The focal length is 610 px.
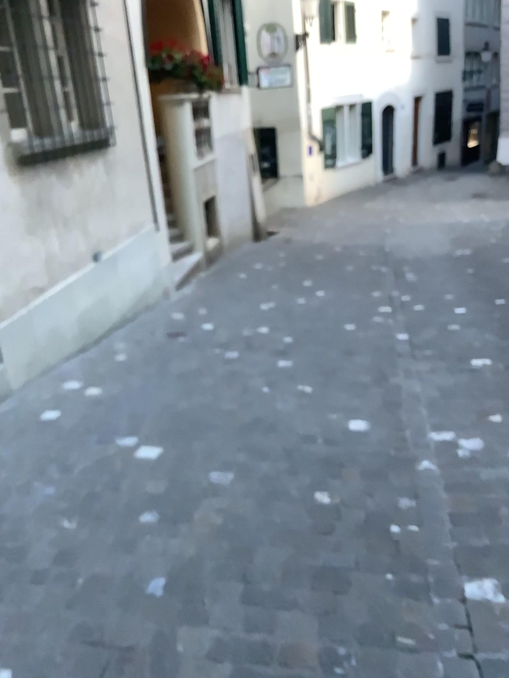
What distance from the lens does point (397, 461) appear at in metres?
2.70

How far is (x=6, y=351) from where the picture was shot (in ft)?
12.0

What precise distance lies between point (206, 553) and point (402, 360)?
2428 mm

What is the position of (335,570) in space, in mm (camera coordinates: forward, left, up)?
(1969, -262, -750)

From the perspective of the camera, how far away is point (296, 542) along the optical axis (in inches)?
83.4

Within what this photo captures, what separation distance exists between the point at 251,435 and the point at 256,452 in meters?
0.20

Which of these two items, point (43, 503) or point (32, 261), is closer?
point (43, 503)

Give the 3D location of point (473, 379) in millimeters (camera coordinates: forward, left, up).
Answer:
(3645, -1307, -243)

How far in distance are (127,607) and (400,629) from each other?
0.79 meters

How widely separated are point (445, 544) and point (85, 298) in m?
3.44

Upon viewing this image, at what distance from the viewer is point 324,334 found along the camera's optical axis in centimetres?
474

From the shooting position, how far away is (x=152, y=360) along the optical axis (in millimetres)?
4324

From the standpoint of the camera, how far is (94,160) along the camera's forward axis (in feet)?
16.0

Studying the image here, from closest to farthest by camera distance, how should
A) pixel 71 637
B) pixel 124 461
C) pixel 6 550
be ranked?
pixel 71 637 → pixel 6 550 → pixel 124 461

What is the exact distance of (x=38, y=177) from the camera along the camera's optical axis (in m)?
4.04

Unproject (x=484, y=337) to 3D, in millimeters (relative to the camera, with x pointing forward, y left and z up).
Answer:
(4426, -1668, 10)

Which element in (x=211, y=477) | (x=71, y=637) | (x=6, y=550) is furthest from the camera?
(x=211, y=477)

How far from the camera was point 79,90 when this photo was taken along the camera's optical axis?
15.3 ft

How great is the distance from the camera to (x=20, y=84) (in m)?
3.84

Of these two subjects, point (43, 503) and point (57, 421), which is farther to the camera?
point (57, 421)

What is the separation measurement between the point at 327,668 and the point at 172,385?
2.39 metres

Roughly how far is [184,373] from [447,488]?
2.02 m

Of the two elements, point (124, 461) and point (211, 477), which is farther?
point (124, 461)
